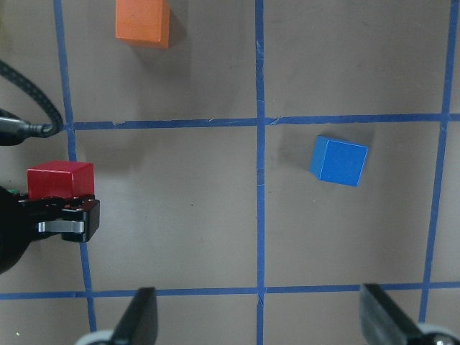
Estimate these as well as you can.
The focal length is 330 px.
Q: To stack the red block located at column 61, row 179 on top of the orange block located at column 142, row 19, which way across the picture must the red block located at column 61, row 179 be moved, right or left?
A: Right.
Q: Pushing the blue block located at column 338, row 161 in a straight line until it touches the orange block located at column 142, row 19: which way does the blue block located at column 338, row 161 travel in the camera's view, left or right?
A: Left.
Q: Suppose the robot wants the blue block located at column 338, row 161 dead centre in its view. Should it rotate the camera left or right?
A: Right.
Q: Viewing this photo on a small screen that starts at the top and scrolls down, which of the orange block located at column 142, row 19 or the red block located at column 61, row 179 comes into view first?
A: The orange block.
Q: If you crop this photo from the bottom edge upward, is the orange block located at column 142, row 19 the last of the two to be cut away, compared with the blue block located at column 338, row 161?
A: Yes.
